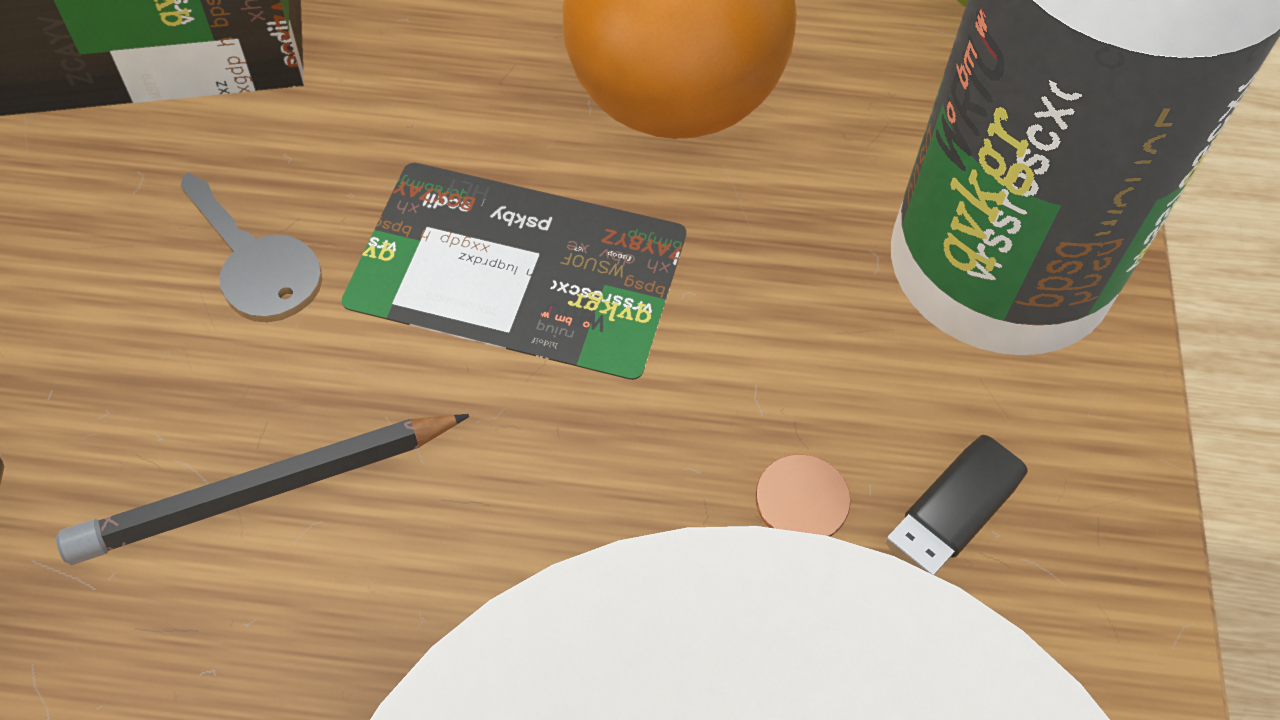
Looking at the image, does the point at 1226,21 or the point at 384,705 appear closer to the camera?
the point at 1226,21

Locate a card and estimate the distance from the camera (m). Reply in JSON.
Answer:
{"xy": [518, 270], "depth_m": 0.354}

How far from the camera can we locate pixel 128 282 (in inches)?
13.74

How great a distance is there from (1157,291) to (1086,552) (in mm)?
87

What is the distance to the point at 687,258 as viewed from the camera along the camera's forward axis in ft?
1.177

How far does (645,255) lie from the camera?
1.174ft

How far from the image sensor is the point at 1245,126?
1477mm

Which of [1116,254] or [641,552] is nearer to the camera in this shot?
[641,552]

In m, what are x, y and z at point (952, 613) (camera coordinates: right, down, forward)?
(0.070, 0.057, 0.284)

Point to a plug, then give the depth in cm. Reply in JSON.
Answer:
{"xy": [957, 505], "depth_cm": 31.1}

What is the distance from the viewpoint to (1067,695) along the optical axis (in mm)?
274

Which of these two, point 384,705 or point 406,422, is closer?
point 384,705

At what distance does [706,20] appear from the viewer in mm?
330

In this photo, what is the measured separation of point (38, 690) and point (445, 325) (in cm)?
13.2

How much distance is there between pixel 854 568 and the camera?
0.288 m

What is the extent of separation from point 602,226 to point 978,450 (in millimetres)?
122

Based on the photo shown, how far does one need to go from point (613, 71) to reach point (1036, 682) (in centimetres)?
18.8

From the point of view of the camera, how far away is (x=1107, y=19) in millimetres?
246

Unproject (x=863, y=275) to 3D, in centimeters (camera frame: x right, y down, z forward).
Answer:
(6.3, -2.4, 35.7)
